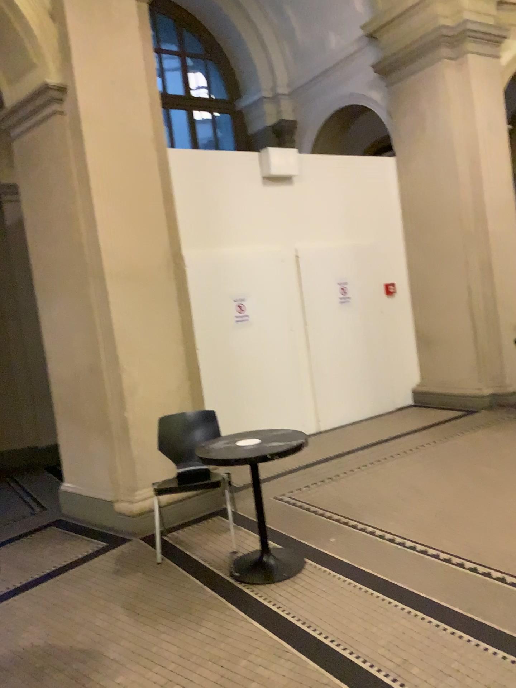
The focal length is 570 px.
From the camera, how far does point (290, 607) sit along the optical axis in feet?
9.21

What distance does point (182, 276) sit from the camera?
4543mm

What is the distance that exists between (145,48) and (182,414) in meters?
2.72

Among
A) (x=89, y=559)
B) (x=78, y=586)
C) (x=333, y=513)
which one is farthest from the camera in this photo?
(x=333, y=513)

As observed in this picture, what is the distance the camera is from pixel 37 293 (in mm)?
4539

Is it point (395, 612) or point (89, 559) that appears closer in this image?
point (395, 612)

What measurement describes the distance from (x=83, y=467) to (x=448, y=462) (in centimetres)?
295

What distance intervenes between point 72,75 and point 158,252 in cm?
134

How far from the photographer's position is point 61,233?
14.1ft

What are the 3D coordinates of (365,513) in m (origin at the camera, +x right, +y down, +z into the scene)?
(0.74, 1.20, 3.86)

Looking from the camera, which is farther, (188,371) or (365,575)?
(188,371)

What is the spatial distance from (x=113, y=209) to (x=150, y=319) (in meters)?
0.83

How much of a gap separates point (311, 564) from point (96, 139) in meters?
3.14

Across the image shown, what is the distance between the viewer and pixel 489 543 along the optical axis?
3.20m

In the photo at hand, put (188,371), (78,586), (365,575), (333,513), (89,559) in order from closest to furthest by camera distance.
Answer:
(365,575) → (78,586) → (89,559) → (333,513) → (188,371)

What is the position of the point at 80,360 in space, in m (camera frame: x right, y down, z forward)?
(-1.34, 0.18, 4.33)

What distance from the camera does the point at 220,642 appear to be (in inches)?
102

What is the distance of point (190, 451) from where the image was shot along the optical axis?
3910 millimetres

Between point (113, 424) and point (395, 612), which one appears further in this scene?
point (113, 424)

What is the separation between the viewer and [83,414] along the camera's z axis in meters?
4.39

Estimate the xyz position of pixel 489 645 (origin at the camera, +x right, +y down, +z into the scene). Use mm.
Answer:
(943, 1253, 2320)

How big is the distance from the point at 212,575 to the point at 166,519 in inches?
37.1

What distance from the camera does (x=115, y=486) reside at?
4.20 metres
